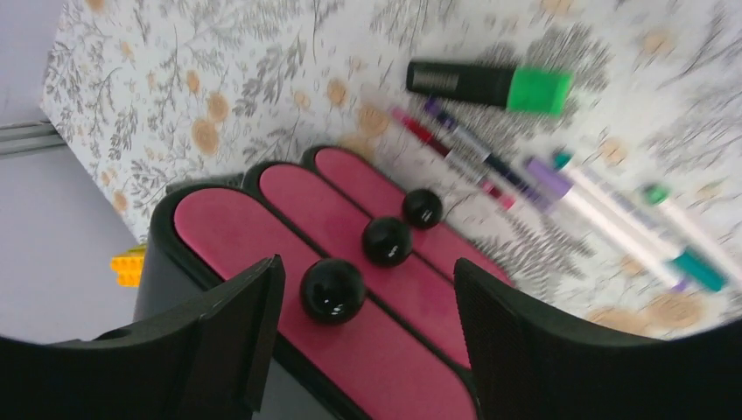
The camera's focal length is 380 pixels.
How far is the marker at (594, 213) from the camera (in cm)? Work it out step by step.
Real size ≈ 12.4 cm
Edge pixels: (527, 161), (685, 285)
Size in the image = sqrt((685 - 527)^2 + (285 - 161)^2) = 201 px
Depth = focal length * real size / size in the image = 380 * 12.4 / 201 = 23.4 cm
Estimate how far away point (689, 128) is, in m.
0.212
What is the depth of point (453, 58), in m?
0.258
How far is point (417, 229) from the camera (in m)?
0.265
